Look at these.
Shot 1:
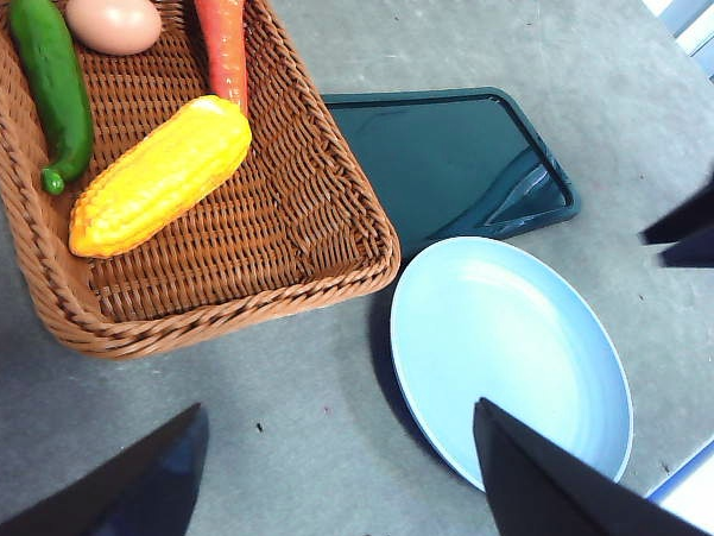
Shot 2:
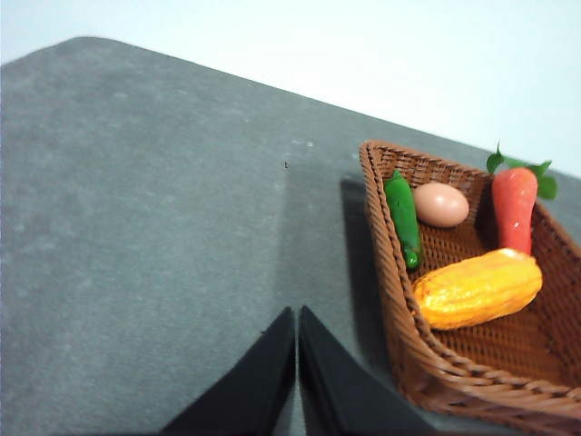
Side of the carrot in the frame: right.
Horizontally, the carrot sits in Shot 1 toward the left.
